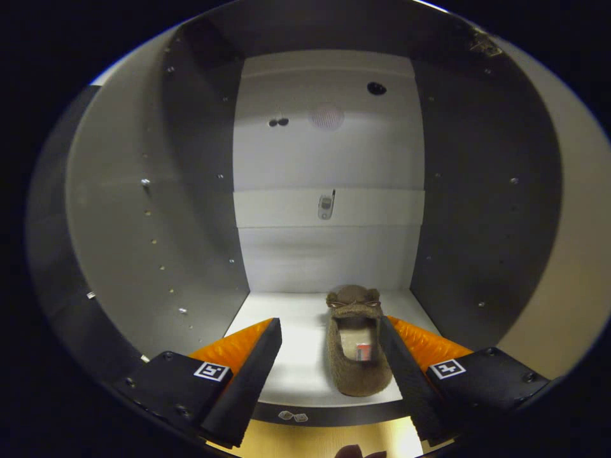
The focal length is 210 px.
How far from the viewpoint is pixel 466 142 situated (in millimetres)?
183

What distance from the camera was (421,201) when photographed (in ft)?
1.054

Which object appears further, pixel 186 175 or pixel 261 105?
pixel 261 105

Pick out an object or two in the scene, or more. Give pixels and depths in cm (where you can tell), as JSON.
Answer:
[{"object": "small metal fitting", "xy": [326, 206], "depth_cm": 34.5}, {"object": "open shoe cabinet", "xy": [326, 158], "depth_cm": 32.6}, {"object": "white bottom shelf", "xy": [294, 330], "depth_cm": 28.4}, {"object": "hinge", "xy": [484, 44]}, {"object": "brown fuzzy slipper", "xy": [357, 366]}]

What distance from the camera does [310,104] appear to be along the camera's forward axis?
0.304 m

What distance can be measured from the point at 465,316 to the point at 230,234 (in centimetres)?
38.3

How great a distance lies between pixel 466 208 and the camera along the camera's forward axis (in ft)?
0.665

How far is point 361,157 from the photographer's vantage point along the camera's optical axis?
1.043 feet

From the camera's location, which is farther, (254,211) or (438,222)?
(254,211)

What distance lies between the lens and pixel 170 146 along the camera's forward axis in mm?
181

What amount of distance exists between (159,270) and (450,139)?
401 millimetres

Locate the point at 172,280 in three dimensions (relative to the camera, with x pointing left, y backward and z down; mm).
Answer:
(148, -190, 62)

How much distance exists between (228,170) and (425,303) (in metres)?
0.431

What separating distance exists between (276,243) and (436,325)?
0.317m

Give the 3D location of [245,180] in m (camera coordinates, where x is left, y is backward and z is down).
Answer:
(0.107, -0.349, -0.098)

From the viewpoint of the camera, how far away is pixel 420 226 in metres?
0.334

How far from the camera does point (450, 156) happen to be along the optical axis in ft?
0.736

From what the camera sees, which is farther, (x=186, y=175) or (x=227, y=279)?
(x=227, y=279)
